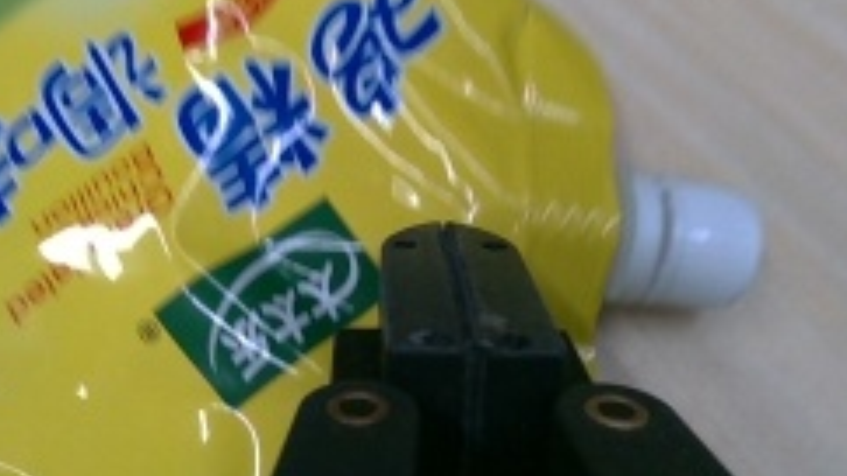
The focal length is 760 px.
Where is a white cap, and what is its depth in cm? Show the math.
Location: (694, 232)
Endpoints: (626, 237), (757, 261)
Size in pixels = √((757 − 626)² + (261 − 237)²) = 133 px
Physical size ≈ 2.0 cm
Distance from the camera = focal length × physical size / size in pixels = 760 × 2.0 / 133 = 11.4 cm
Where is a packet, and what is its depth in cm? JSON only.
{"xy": [71, 61], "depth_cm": 12.4}
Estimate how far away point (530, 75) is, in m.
0.123
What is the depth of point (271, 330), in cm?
11.3
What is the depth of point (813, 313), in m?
0.128
